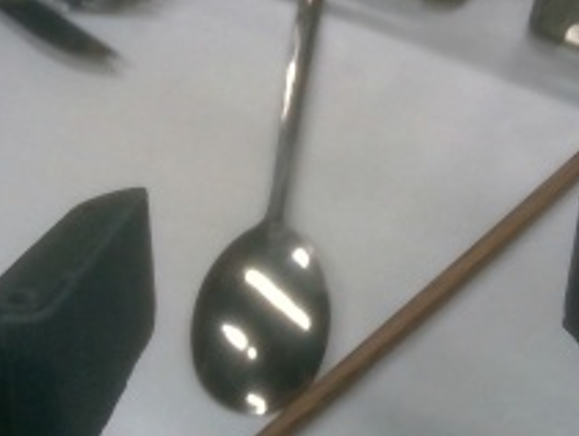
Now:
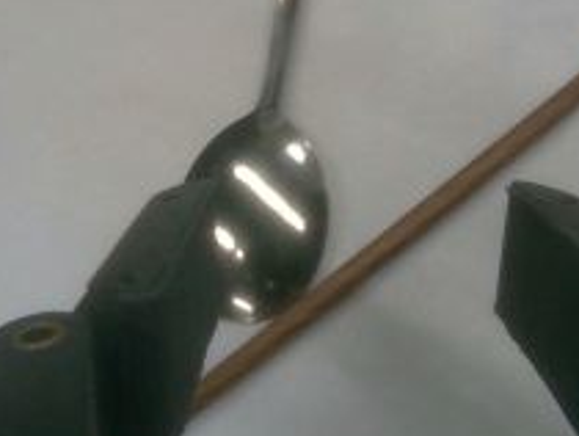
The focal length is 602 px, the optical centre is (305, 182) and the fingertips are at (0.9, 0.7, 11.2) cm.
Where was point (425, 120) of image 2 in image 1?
[417, 222]
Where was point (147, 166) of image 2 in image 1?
[165, 277]
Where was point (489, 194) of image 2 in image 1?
[481, 283]
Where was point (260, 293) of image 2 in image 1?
[271, 390]
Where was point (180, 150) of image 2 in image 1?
[195, 261]
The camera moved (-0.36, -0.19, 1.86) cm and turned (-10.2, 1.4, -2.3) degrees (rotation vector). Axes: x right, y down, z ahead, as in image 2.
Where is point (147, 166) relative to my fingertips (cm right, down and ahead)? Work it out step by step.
Same point in image 1: (165, 277)
Lens distortion: small
With the camera's turn undone = (165, 277) rotated by (10.2, -1.4, 2.3) degrees = (149, 163)
Shift in y = 163 - 166 = -3 px, too small to triangulate
Depth by eye ≈ 15.7 cm
Right of the camera = (x - centre x) * depth / focal length = (147 - 305) * 15.7 / 602 = -4.1 cm
Down from the camera = (y - centre y) * depth / focal length = (166 - 182) * 15.7 / 602 = -0.4 cm
From the fingertips = (right, down, depth) - fingertips = (-4.1, -0.4, 15.7) - (0.9, 0.7, 11.2) = (-5.0, -1.1, 4.5) cm
Between the fingers? no
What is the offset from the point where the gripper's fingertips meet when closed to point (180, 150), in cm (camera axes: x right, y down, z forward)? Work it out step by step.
Same point in image 1: (195, 261)
Lens distortion: small
With the camera's turn undone = (195, 261) rotated by (10.2, -1.4, 2.3) degrees = (180, 149)
Shift in y = 149 - 150 = -1 px, too small to triangulate
Depth by eye ≈ 15.9 cm
Right of the camera = (x - centre x) * depth / focal length = (180 - 305) * 15.9 / 602 = -3.3 cm
Down from the camera = (y - centre y) * depth / focal length = (150 - 182) * 15.9 / 602 = -0.8 cm
From the fingertips = (right, down, depth) - fingertips = (-3.3, -0.8, 15.9) - (0.9, 0.7, 11.2) = (-4.2, -1.5, 4.7) cm
Between the fingers? no
